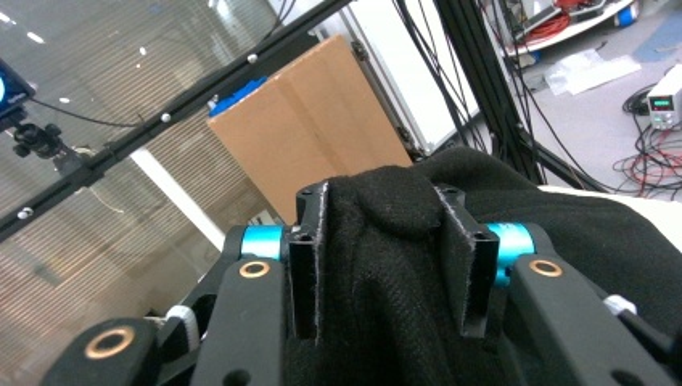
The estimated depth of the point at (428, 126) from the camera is 1.8 meters.
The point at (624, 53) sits 1.9 meters from the camera.
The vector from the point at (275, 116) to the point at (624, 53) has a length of 1.9 meters.
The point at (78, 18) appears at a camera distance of 2.0 meters.
